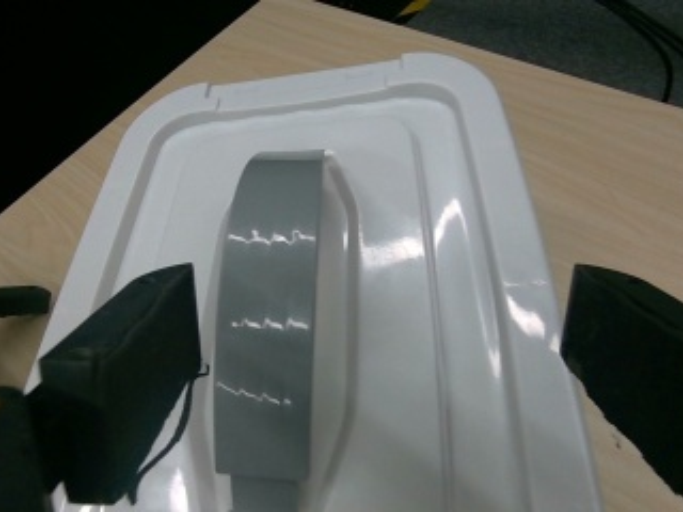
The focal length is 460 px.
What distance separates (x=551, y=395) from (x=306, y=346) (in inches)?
2.65

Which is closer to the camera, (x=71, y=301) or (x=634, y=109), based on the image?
(x=71, y=301)

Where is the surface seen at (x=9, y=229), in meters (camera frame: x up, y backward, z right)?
(0.022, -0.385, -0.279)

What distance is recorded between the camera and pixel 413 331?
145 millimetres

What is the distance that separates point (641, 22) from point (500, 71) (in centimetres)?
125.3

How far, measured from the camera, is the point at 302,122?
204 mm

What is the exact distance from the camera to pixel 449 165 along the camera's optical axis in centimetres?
17.6

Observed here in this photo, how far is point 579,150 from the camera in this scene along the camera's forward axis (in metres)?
0.331

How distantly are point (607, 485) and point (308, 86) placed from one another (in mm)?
237

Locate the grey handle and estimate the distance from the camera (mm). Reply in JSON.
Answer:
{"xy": [276, 318], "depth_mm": 118}

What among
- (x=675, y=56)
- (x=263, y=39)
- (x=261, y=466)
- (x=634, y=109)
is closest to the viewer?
(x=261, y=466)

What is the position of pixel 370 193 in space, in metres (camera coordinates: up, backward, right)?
(0.024, -0.175, 0.011)

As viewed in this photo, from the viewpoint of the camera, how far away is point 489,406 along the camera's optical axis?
130mm

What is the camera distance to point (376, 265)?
15.9 cm

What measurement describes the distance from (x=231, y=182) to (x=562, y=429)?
0.491ft

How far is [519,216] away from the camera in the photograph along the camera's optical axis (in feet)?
0.500

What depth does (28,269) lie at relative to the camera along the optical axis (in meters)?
0.358

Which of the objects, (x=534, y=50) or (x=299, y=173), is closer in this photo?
(x=299, y=173)
